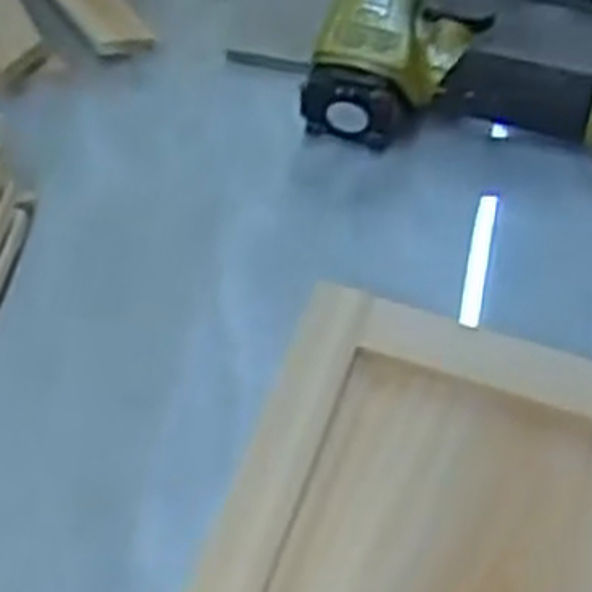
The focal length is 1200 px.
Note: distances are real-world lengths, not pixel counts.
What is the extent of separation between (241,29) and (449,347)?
0.238m

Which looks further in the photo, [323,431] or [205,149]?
[205,149]

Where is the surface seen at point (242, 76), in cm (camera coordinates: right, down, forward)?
(-2.8, -11.6, 63.1)

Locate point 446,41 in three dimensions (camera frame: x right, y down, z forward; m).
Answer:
(0.074, -0.125, 0.580)

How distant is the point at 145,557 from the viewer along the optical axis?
18.48 inches

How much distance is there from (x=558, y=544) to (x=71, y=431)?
20.3cm

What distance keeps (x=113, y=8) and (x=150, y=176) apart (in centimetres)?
10.0

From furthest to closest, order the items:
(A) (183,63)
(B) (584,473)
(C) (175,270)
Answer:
(A) (183,63)
(C) (175,270)
(B) (584,473)

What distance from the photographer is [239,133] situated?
23.93 inches

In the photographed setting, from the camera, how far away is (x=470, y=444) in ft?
1.563

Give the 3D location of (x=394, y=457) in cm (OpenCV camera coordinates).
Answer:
(3.9, 6.4, 47.8)

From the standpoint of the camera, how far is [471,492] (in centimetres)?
46.4

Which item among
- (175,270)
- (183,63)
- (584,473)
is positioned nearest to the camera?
(584,473)

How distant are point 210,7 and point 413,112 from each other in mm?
157

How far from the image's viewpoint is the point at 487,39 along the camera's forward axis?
59.4 cm

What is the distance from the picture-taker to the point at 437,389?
48.9 centimetres

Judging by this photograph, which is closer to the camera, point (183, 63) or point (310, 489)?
point (310, 489)

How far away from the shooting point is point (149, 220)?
589 millimetres

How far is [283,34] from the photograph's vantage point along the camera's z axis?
0.632 m

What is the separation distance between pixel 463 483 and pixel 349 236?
148mm

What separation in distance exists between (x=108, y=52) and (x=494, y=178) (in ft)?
0.692

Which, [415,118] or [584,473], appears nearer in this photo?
[584,473]

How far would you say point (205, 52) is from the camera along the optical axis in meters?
0.641
